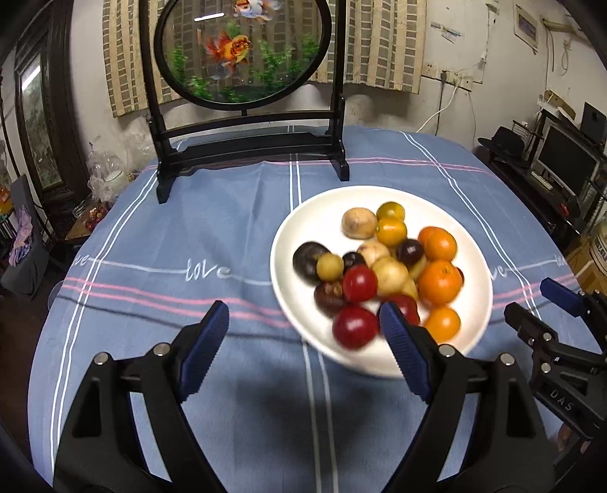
> I'd like the distance from the camera to point 162,339. Roughly is fine.
0.19m
> Estimate the camera's range to the white plate located at 288,235. Roughly is fine.
0.26m
> whats closer to the camera the worktop located at 228,235 or point 439,250
Point 439,250
> Is point 327,380 nearer to the point the photo was taken from than point 365,129?
Yes
> depth check: point 203,65 beyond point 472,114?
No
> How far away does point 211,407 sit from the point where this was shot? Roughly is fine.
0.15m
